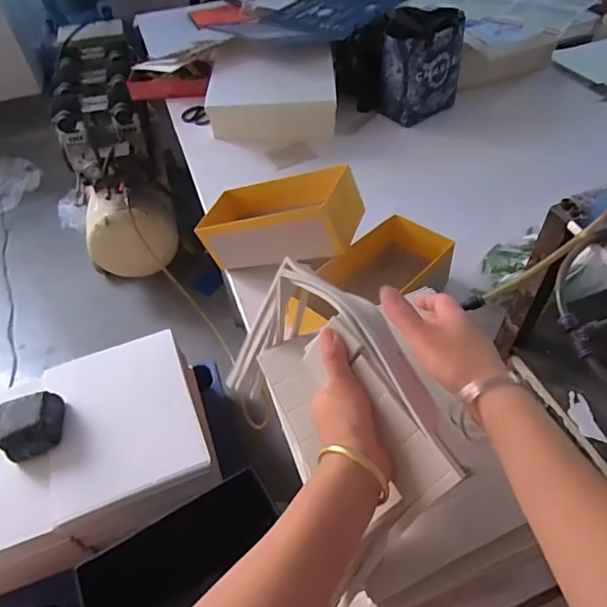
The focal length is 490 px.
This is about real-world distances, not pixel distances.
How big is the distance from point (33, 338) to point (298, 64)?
4.846ft

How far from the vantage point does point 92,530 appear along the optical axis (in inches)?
45.94

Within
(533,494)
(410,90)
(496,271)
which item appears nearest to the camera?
(533,494)

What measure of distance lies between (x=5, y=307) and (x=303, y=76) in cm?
156.2

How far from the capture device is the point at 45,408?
1.17 m

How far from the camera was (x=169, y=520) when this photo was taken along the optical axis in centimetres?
95.9

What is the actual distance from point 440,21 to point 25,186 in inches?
81.52

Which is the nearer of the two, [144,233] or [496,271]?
[496,271]

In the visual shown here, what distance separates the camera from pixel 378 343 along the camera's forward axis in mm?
420

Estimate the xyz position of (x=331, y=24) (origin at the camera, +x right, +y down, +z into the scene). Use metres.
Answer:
(0.085, -0.842, 1.463)

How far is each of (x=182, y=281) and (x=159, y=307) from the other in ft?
1.08

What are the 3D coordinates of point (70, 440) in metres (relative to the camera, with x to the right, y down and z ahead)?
(-0.572, 0.337, 1.191)

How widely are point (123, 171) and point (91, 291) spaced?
0.65 m

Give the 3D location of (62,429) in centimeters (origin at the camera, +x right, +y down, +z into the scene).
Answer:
(-59.6, 31.2, 119.9)

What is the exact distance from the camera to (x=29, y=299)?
209.9 centimetres

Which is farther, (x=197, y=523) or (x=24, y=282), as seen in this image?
(x=24, y=282)

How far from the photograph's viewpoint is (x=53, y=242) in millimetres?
2186

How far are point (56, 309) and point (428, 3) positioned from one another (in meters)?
1.80

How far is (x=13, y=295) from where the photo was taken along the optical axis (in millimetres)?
2082

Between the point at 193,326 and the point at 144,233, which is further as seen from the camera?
the point at 193,326

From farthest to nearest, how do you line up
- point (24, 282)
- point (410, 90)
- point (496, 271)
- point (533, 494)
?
point (24, 282), point (410, 90), point (496, 271), point (533, 494)

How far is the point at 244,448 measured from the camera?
1.44 m

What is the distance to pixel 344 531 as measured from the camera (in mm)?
350
